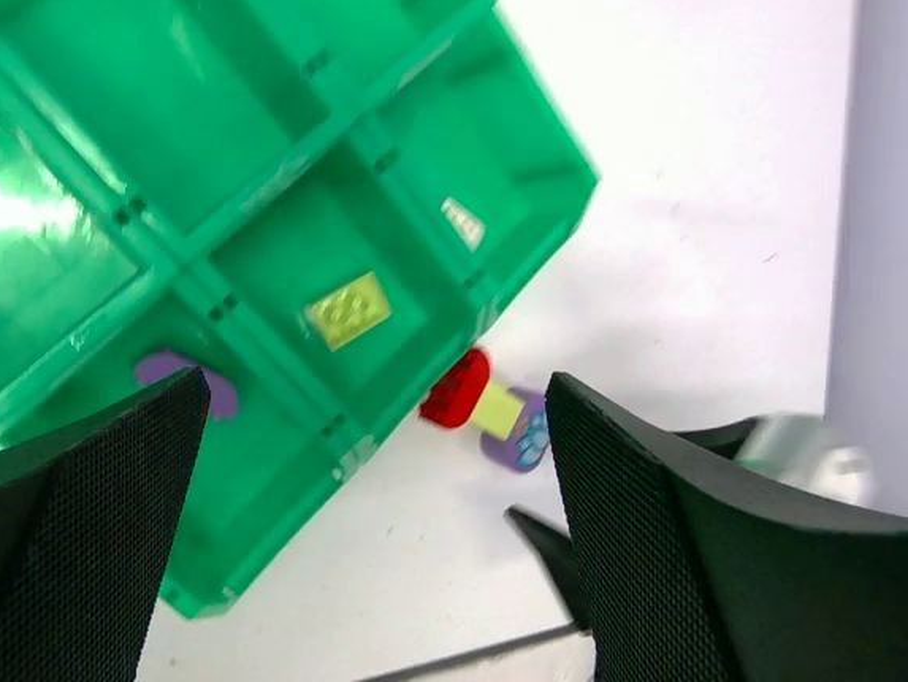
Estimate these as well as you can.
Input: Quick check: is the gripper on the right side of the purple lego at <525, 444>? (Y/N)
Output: N
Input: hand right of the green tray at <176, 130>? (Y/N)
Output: Y
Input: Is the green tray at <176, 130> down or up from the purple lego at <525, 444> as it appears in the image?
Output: up
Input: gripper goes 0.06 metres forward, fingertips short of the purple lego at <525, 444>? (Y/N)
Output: Y
